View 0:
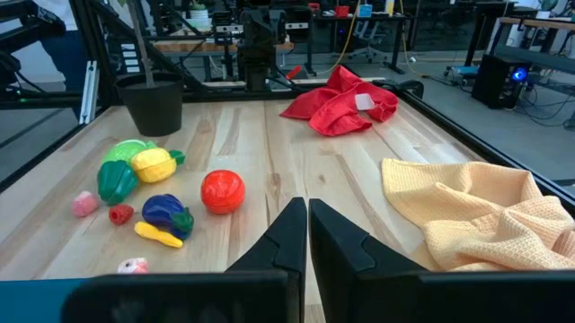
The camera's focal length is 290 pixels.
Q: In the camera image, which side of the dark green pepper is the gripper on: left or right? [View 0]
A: Right.
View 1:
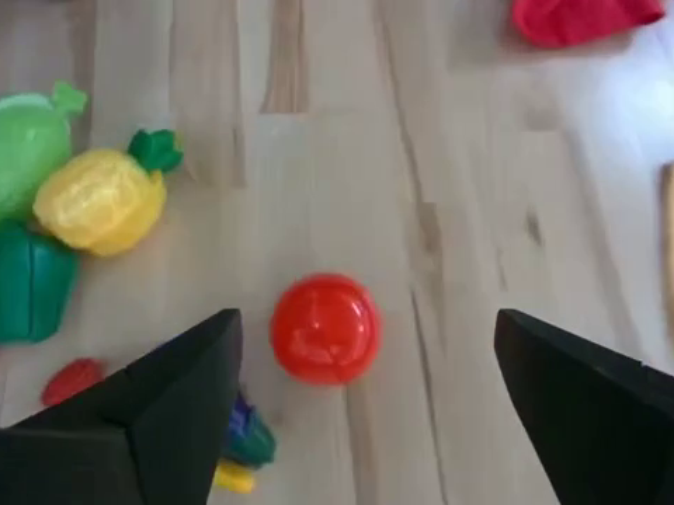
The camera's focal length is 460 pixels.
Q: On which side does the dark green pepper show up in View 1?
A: Left.
